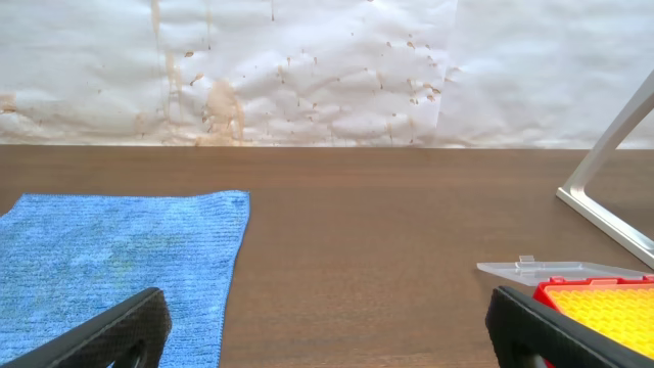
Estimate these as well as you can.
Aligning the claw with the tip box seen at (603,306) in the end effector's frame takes 8.3 inches right and 4.8 inches down.
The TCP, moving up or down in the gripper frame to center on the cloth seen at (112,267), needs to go 5.8 inches down.
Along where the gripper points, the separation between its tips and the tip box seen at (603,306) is 5.1 inches.
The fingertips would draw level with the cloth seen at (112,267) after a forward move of 6.9 inches.
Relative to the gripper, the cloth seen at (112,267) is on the left.
